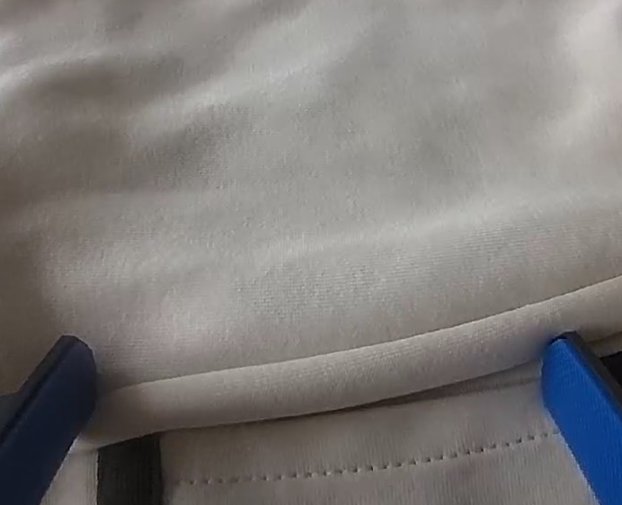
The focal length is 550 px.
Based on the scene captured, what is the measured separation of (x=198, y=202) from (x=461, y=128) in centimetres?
6.8

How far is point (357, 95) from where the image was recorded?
0.144 m

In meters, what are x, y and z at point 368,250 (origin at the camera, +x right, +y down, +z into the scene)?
(0.012, 0.000, 0.119)

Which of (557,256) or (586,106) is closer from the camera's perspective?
(557,256)

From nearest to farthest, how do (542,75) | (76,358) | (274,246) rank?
1. (76,358)
2. (274,246)
3. (542,75)

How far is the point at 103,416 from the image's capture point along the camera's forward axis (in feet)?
0.353

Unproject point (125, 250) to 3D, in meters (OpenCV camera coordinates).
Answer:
(-0.043, 0.000, 0.124)

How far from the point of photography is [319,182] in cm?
13.1

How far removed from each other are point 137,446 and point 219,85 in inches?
3.88

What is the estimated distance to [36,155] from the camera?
0.132 m

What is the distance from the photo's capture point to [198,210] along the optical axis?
0.130 meters

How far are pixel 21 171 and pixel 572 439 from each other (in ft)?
0.469

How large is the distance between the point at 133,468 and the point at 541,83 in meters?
0.144

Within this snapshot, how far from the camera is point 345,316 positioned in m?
0.116

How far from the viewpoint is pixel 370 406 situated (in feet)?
0.374

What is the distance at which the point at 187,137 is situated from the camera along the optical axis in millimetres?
140

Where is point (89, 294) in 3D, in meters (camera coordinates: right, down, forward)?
(-0.050, 0.010, 0.119)

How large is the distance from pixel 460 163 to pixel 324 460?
0.247 feet

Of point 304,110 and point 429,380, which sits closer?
point 429,380

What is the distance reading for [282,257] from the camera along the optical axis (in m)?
0.121

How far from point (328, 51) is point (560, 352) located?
10.5cm

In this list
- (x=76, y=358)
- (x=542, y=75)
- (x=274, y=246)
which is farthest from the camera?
(x=542, y=75)

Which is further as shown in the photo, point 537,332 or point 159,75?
point 159,75
